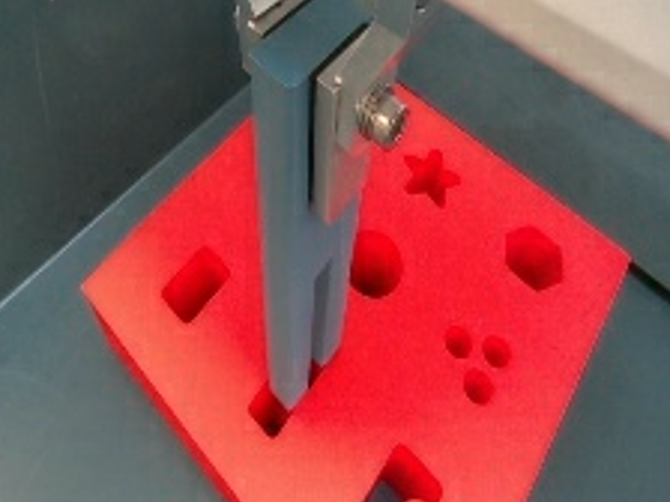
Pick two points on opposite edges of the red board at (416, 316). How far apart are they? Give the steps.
True size ≈ 23.2 cm
Edges: (233, 500), (542, 191)
Apparent size = √((542 - 233)² + (500 - 191)²) = 437 px
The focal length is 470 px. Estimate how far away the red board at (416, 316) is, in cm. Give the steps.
Distance from the camera = focal length × true size / apparent size = 470 × 23.2 / 437 = 25.0 cm
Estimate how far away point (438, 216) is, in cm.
28.4
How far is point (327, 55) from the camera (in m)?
0.114
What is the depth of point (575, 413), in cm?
28.3
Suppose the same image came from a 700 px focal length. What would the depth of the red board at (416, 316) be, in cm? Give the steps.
Distance from the camera = focal length × true size / apparent size = 700 × 23.2 / 437 = 37.2 cm
